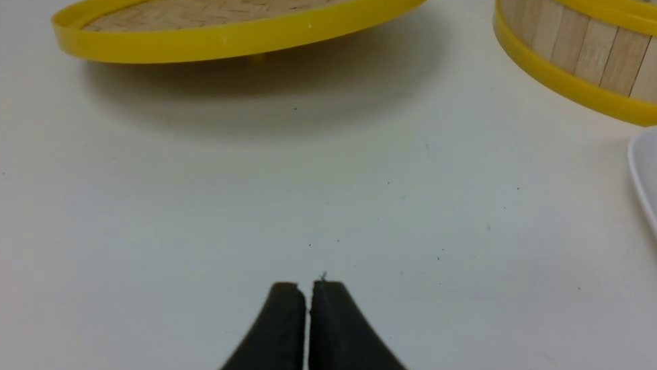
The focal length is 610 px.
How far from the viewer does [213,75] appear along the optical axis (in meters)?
0.416

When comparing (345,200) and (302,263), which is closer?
(302,263)

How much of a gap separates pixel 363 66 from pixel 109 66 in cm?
18.0

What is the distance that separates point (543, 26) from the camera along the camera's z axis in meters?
0.395

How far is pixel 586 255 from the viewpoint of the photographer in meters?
0.302

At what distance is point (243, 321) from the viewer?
26.9cm

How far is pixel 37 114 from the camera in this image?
0.380 meters

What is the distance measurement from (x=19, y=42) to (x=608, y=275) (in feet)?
1.389

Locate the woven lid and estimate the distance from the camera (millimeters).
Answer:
(245, 4), 474 millimeters

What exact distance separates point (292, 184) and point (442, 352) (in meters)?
0.124

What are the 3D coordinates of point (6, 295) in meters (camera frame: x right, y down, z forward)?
(-0.149, 0.051, 0.275)

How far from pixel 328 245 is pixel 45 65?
0.262m

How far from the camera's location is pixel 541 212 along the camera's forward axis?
0.324m

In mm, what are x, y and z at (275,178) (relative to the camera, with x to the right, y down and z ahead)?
(-30, -4, 340)

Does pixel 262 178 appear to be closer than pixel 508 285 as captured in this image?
No

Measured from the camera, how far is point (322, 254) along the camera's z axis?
0.980ft

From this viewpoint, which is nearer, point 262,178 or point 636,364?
point 636,364

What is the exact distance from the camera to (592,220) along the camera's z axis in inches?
12.57
